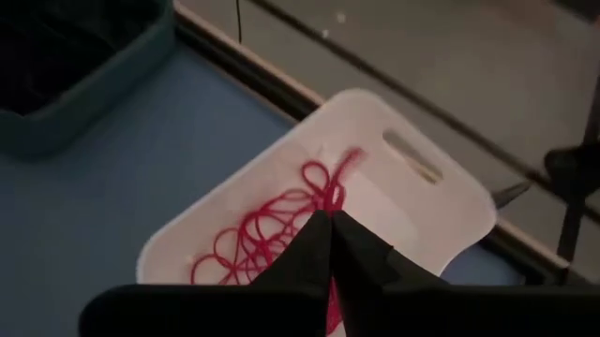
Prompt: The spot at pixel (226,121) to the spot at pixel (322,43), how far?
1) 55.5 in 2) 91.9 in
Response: 1) 55.5 in

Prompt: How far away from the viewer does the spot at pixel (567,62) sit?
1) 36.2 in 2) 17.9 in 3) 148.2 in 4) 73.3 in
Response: 4) 73.3 in

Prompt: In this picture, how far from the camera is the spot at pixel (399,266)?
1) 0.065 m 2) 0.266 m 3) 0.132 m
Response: 1) 0.065 m

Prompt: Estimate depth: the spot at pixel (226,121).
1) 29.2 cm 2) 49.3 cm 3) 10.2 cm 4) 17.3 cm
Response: 1) 29.2 cm

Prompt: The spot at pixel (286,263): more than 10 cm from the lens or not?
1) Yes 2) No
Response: 2) No

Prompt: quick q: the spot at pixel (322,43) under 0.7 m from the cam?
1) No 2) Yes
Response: 1) No

